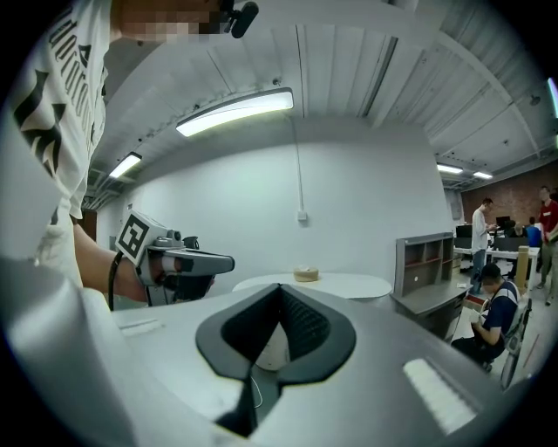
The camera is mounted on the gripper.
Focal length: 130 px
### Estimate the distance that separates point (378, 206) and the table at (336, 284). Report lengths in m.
0.925 m

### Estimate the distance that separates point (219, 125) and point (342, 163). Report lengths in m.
1.648 m

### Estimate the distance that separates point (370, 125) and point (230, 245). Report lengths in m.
2.288 m

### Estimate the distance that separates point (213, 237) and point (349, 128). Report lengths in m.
2.134 m

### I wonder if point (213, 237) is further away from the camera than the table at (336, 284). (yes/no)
Yes

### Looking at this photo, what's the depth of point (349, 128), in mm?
1313 mm

